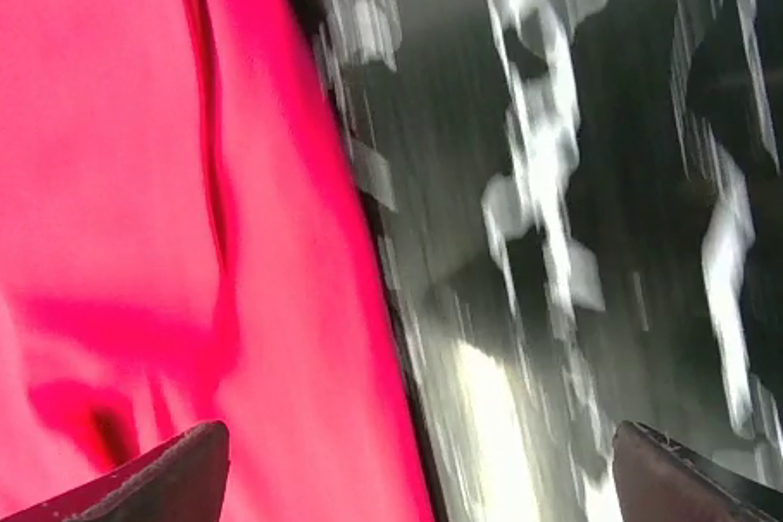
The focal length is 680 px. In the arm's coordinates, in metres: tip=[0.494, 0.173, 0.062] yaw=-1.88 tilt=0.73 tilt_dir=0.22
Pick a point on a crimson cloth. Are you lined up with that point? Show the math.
Crimson cloth: at (118, 224)
Where the gripper would land, going straight down: (489, 380)
Gap right in the image ≈ -0.118 m
Gap up in the image ≈ 0.042 m
Image right, in the arm's axes = (cos(yaw), sin(yaw)) = (cos(-1.88), sin(-1.88)) = (-0.304, -0.953)
Image up, in the arm's axes = (-sin(yaw), cos(yaw)) = (0.953, -0.304)
Move = gap right × image right + gap up × image up = -0.118 × (-0.304, -0.953) + 0.042 × (0.953, -0.304) = (0.076, 0.100) m
New position = tip + move = (0.494, 0.173) + (0.076, 0.100) = (0.570, 0.273) m
Length of the move = √(0.076² + 0.100²) = 0.126 m
Lined up (within 0.02 m)? 0.126 ≥ 0.02, so no
